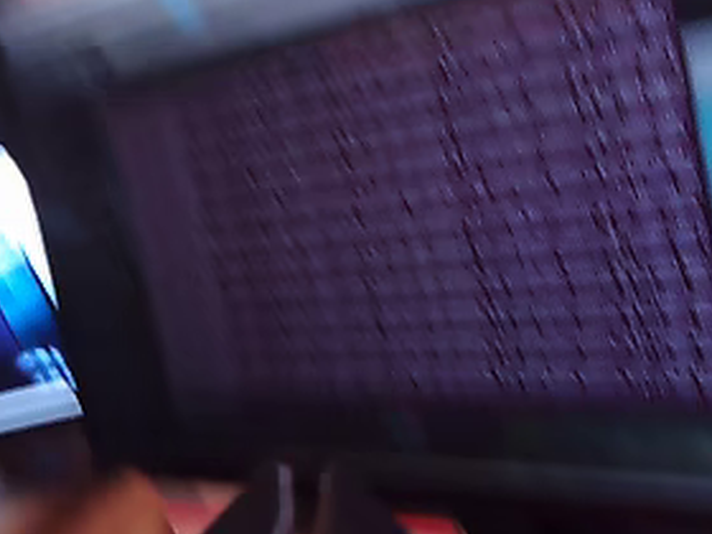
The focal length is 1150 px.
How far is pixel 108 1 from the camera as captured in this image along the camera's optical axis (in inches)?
25.07

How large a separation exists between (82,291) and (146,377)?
70 mm

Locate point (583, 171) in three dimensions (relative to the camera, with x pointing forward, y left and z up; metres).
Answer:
(0.492, -0.095, 0.040)

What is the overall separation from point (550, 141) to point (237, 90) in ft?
0.59

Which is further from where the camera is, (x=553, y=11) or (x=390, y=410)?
(x=390, y=410)

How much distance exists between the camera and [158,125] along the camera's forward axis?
637 millimetres

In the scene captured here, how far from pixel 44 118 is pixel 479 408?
1.069 ft

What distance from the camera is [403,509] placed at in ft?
1.99

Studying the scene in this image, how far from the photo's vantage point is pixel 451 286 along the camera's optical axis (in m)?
0.55

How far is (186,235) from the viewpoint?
2.128 feet

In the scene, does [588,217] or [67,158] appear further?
[67,158]

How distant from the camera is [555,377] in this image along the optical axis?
52.8 centimetres

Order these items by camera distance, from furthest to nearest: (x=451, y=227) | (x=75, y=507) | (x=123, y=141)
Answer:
(x=75, y=507)
(x=123, y=141)
(x=451, y=227)

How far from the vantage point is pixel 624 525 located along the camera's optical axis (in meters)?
0.53

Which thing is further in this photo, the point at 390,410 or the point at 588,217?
the point at 390,410

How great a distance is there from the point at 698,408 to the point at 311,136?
0.22m

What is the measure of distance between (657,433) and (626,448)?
17 millimetres

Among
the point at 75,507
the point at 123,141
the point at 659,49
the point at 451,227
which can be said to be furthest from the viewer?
the point at 75,507

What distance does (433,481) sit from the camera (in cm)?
58.8

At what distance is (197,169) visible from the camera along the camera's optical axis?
62.9 cm

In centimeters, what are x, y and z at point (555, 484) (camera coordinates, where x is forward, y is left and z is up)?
(54.3, -9.2, -10.1)

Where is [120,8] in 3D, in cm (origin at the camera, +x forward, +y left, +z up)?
(63.1, 13.0, 14.3)
